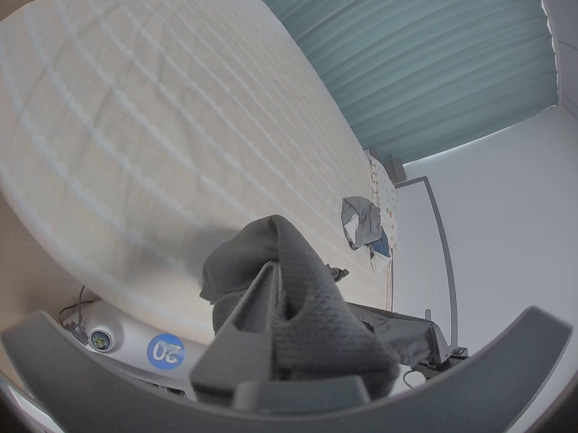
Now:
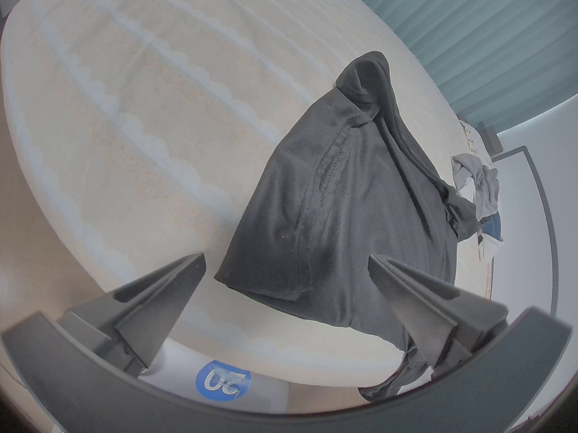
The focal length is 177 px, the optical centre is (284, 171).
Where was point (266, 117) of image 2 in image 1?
[201, 217]
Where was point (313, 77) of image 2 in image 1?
[229, 178]
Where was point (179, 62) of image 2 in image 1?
[150, 187]
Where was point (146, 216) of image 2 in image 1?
[153, 277]
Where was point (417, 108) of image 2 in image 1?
[315, 167]
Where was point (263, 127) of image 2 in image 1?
[199, 224]
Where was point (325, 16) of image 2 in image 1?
[251, 99]
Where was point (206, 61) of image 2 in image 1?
[165, 183]
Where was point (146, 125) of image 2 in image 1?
[143, 233]
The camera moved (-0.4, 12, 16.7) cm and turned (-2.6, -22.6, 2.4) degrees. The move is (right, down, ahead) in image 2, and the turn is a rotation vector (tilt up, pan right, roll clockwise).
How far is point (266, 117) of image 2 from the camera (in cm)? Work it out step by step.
In image 1: (201, 217)
Lens distortion: too large to triangulate
Estimated depth ≈ 15.8 cm
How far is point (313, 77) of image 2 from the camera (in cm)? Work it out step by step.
In image 1: (229, 178)
Lens distortion: too large to triangulate
Estimated depth ≈ 21.0 cm
